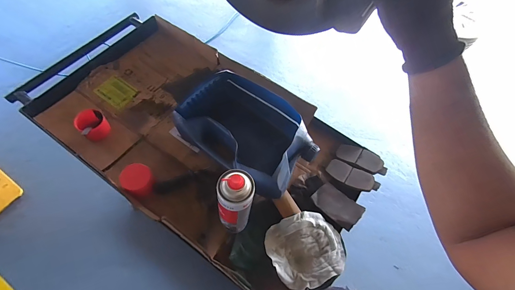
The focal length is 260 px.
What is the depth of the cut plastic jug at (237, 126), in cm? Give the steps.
Opposite edges: (176, 107), (287, 188)
True size ≈ 34.0 cm
Size in the image = √((287 - 176)² + (188 - 107)²) = 137 px
Depth = focal length × true size / size in the image = 260 × 34.0 / 137 = 64.5 cm
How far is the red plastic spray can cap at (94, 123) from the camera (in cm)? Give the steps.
Opposite edges: (80, 111), (105, 138)
True size ≈ 9.2 cm
Size in the image = √((105 - 80)² + (138 - 111)²) = 37 px
Depth = focal length × true size / size in the image = 260 × 9.2 / 37 = 64.6 cm
